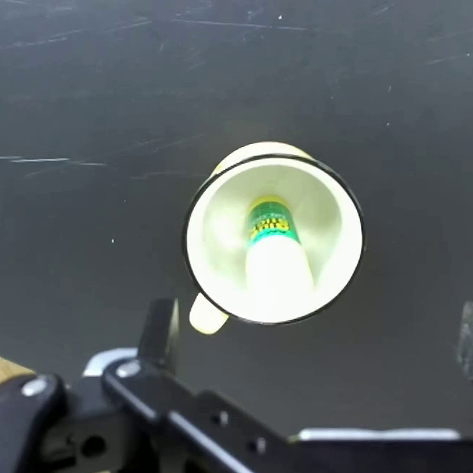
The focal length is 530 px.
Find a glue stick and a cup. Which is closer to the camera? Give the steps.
Glue stick: at (277, 248), depth ≈ 26.3 cm
Cup: at (221, 244), depth ≈ 29.7 cm
Depths: 26.3 < 29.7
Answer: glue stick
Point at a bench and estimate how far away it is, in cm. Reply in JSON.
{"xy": [13, 214], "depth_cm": 36.7}
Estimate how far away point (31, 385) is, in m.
0.105
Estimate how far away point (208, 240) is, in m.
0.286
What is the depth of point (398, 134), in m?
0.339
